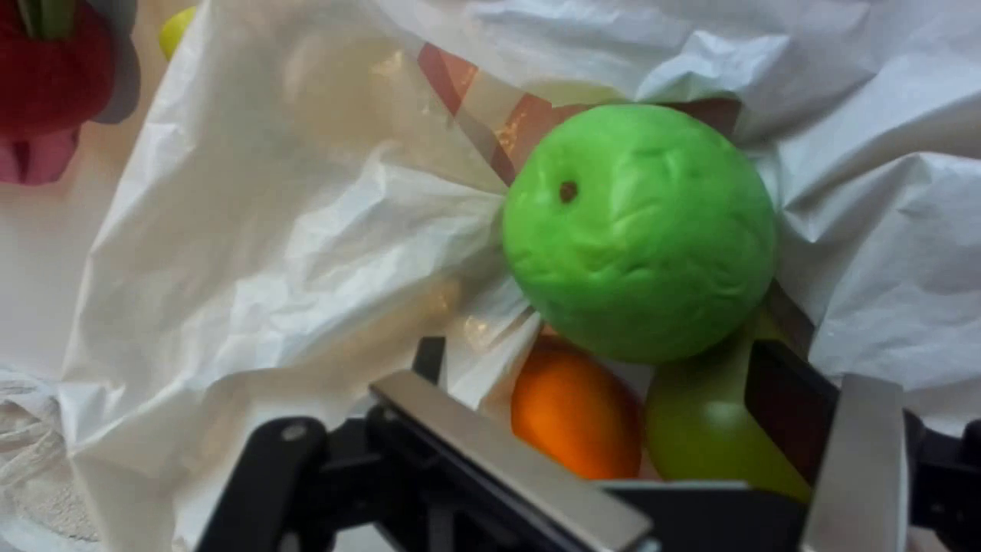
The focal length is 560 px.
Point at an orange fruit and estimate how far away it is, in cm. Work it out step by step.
Location: (575, 413)
Opposite edges: (518, 375), (641, 452)
Span in pixels = √((641 - 518)² + (452 - 375)²) = 145 px
Physical span ≈ 5.3 cm
Distance from the camera = focal length · physical span / span in pixels = 560 · 5.3 / 145 = 20.5 cm
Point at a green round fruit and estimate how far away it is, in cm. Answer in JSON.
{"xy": [640, 237], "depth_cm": 13.8}
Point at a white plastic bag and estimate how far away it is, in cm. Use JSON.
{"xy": [306, 253], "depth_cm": 19.0}
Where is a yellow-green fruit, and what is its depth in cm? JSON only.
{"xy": [713, 429], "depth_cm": 17.2}
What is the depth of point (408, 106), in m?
0.191
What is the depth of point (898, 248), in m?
0.146
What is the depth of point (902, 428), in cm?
10.7
